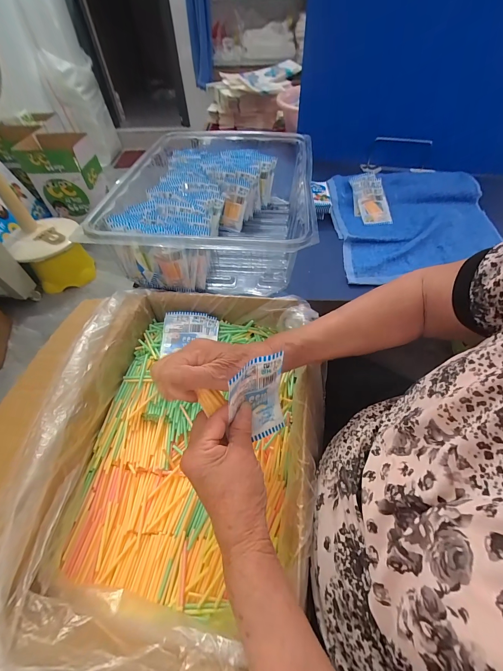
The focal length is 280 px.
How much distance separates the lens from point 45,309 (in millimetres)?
1484

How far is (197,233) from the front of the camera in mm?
482

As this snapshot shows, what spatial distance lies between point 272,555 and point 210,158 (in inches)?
29.07

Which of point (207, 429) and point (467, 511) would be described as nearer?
point (467, 511)

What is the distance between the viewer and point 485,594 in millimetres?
143

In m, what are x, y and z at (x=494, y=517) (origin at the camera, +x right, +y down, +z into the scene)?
(0.134, 0.101, 0.156)

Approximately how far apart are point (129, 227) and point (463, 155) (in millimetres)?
891

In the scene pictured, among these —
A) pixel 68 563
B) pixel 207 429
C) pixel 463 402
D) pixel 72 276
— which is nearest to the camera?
pixel 463 402

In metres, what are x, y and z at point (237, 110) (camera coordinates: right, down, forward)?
(-0.053, -0.822, 1.031)

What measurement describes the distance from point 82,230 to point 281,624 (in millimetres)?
489

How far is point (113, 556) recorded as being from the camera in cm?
31.8

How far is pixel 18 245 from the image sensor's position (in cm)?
129.4

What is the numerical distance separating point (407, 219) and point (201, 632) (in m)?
0.769

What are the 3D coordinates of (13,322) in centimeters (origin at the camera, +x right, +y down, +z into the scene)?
(-116.7, -6.2, 138.1)

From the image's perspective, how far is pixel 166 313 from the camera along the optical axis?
47.5 centimetres

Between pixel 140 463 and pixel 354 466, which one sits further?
pixel 140 463

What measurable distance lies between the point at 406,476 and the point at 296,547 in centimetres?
11.6

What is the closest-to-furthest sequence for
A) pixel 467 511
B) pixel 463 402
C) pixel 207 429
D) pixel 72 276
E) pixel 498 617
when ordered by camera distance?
pixel 498 617 < pixel 467 511 < pixel 463 402 < pixel 207 429 < pixel 72 276

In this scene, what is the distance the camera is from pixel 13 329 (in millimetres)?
1343

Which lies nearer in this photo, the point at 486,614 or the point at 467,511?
the point at 486,614

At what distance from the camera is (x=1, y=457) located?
32.7 cm

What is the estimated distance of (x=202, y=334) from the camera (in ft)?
1.482

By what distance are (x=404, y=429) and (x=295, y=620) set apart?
0.164m
